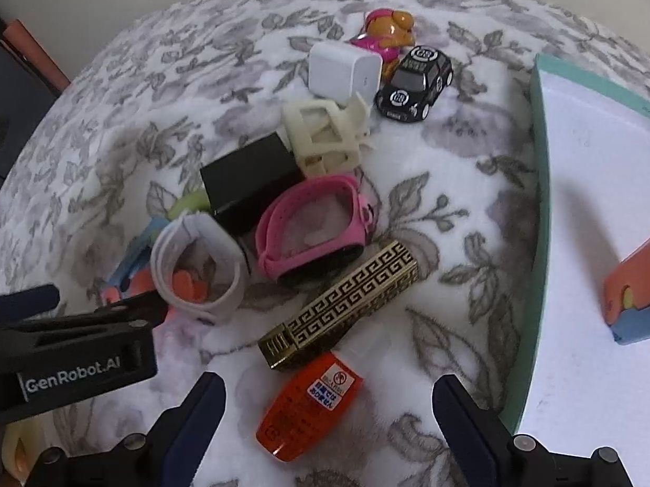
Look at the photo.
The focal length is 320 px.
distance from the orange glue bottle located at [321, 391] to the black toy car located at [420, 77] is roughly 18.6 centimetres
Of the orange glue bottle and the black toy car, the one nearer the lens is the orange glue bottle.
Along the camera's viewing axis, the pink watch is 15.0 centimetres out.
